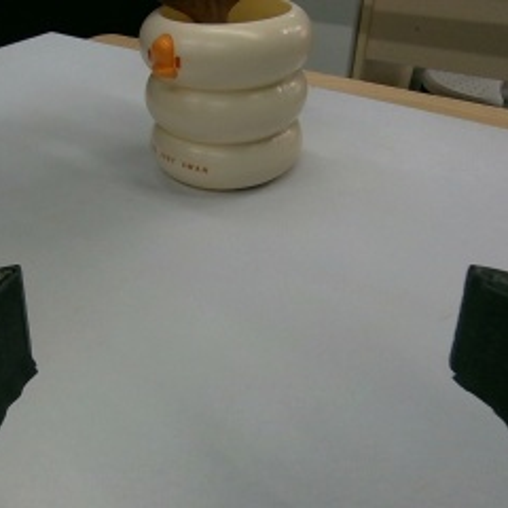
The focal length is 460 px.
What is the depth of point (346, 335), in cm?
20.2
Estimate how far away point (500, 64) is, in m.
1.209
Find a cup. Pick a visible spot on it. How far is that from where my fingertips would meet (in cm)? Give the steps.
Where the fingertips would meet: pixel (234, 280), depth: about 11.2 cm
Cup: pixel (225, 83), depth: about 25.0 cm
Forward = object depth - fingertip depth = 25.0 - 11.2 = 13.8 cm
Right of the fingertips: about 0.6 cm
Down from the fingertips: about -9.9 cm
Total distance = sqrt(forward^2 + right^2 + down^2) = sqrt(13.8^2 + 0.6^2 + (-9.9)^2) = 17.0 cm
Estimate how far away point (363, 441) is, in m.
0.165
